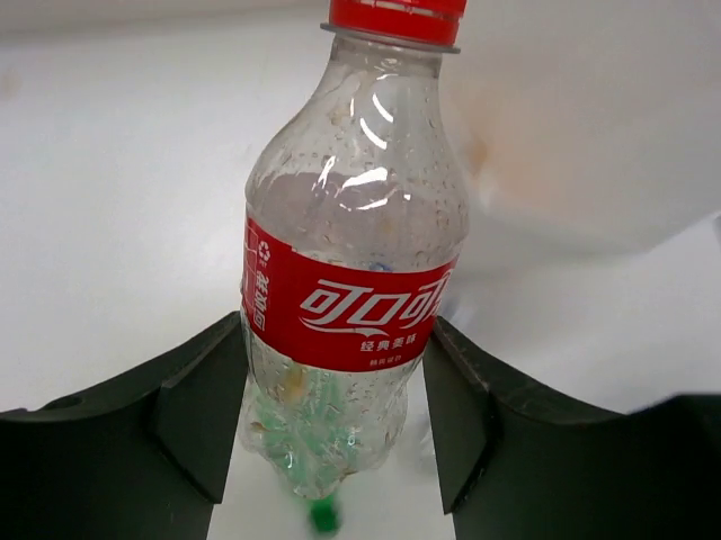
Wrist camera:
Q1. From this vantage point, how far off is the red-label bottle? Roughly is fine. It may not be in the frame, in which case answer N/A.
A1. It's 0.10 m away.

Q2. Quick check: how far is the surface at <78, 187> from the surface at <158, 167>? Roughly is fine.
A2. Close to 0.08 m.

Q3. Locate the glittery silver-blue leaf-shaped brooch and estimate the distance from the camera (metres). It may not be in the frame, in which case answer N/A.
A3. N/A

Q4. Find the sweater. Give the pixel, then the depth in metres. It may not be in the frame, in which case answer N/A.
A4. N/A

Q5. Need the closer of the surface at <695, 24> and the surface at <489, 210> to the camera.
A5. The surface at <695, 24>.

